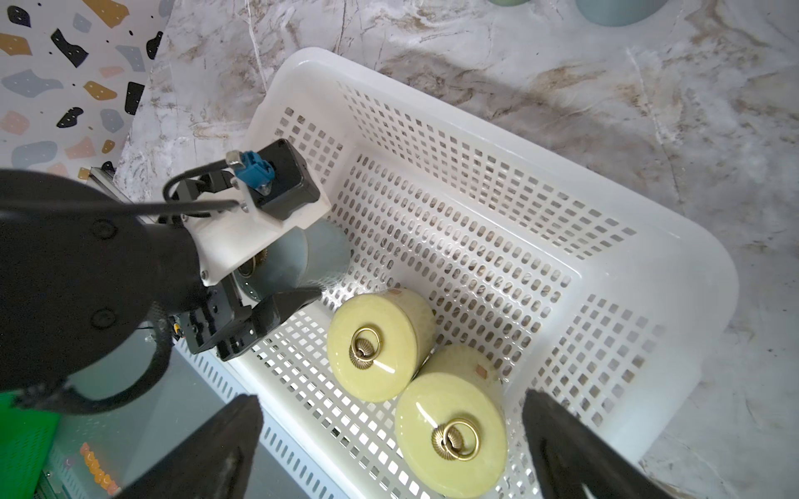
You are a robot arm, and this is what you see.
Question: If the robot picked up the basket seen at [518, 151], would it need to carry it left or right to reach the tea canister seen at [313, 255]?
Answer: left

Question: In the photo, which way is away from the basket seen at [518, 151] for the gripper, vertically speaking?
Answer: down

Question: Answer down or up: on screen, which way is the basket seen at [518, 151] from the tea canister seen at [313, 255]?
Answer: up

